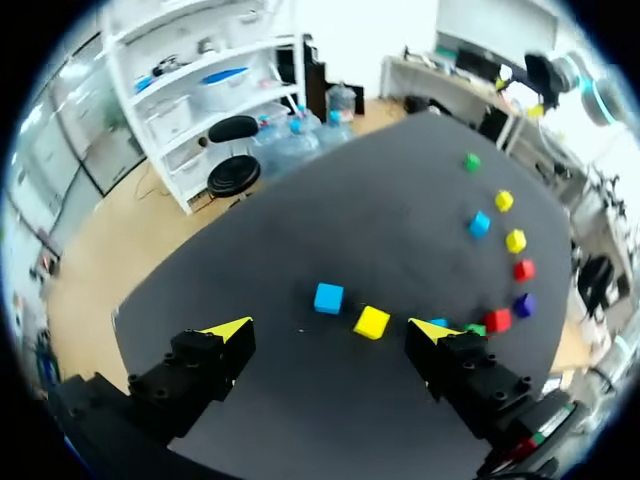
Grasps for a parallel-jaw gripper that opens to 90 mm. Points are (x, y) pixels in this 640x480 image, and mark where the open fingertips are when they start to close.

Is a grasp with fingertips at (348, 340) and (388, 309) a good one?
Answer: Yes

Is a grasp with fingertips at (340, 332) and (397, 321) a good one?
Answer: Yes

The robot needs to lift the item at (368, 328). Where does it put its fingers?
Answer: [[350, 316], [388, 333]]

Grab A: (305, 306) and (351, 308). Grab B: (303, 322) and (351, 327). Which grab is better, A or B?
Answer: A

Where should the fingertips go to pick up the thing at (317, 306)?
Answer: [[308, 300], [349, 303]]

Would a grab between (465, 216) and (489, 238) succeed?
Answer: Yes

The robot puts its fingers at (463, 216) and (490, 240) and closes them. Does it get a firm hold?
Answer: Yes

